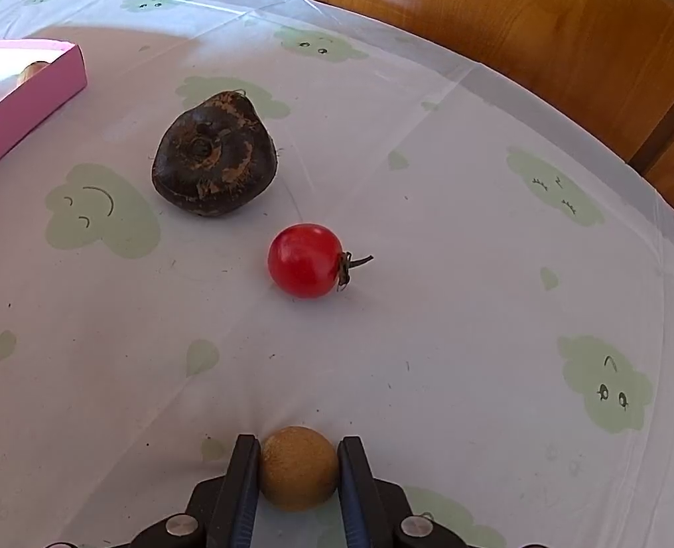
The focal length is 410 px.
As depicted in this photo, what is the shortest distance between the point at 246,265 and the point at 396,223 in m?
0.066

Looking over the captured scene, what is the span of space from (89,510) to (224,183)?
4.75 inches

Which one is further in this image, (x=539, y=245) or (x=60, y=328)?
(x=539, y=245)

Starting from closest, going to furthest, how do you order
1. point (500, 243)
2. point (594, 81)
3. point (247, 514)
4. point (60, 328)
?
point (247, 514) → point (60, 328) → point (500, 243) → point (594, 81)

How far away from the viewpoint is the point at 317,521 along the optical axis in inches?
4.12

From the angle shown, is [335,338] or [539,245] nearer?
[335,338]

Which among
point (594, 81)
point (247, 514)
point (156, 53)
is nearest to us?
point (247, 514)

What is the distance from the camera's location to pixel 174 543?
6.1 cm

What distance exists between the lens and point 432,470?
0.120m

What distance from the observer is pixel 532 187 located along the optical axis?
211 millimetres

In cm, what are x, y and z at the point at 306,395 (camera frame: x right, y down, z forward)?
(-0.9, 3.9, 12.6)

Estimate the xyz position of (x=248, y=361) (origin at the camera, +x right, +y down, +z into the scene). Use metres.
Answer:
(-0.029, 0.028, 0.128)

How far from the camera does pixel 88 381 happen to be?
112 mm

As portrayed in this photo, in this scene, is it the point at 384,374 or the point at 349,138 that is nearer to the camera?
the point at 384,374

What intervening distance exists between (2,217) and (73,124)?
0.224 ft

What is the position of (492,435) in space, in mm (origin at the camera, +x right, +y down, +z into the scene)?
(57, 55, 130)

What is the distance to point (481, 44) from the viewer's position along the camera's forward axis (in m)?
0.297

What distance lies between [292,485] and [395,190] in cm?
13.4

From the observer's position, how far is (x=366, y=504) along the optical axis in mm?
80

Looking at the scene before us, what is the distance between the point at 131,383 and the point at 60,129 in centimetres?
15.5

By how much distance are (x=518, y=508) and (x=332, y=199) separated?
0.143 metres

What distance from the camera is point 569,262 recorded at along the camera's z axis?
7.31 inches

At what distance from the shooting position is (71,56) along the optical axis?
0.172 meters
